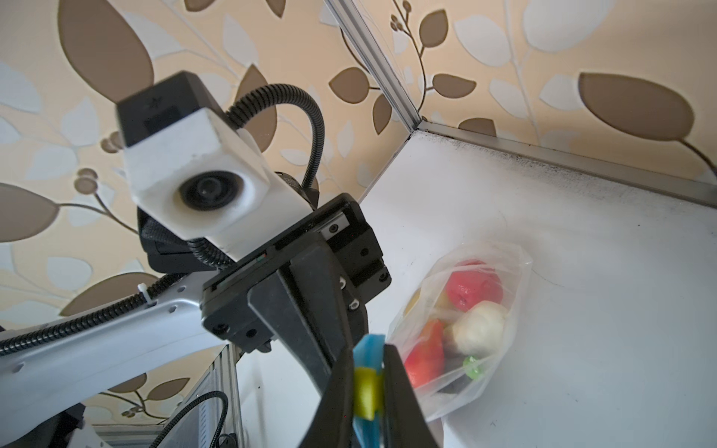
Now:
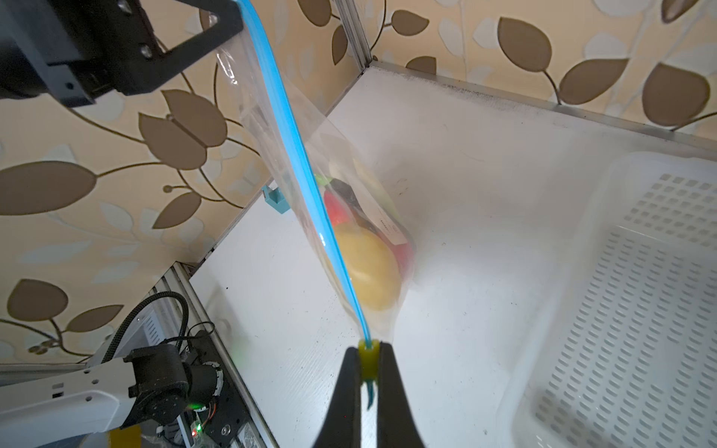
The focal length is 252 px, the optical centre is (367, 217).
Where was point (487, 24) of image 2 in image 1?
[560, 82]
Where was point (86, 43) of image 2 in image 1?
moved
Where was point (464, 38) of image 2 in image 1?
[527, 99]
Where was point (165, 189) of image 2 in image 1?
hidden
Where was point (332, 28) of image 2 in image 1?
[372, 100]
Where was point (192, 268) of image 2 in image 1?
[245, 346]
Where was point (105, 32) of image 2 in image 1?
moved
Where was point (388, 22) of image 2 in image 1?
[430, 86]
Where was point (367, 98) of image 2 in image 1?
[410, 172]
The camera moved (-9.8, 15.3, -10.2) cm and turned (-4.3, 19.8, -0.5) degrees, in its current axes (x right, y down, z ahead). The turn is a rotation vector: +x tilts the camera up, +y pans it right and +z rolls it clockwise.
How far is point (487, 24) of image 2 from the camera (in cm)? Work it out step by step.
In image 1: (560, 82)
Lens distortion: small, but non-square pixels can throw off triangulation
Depth ≈ 46.2 cm
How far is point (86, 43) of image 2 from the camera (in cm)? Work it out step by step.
In image 1: it moved, so can't triangulate
Depth ≈ 13.8 cm
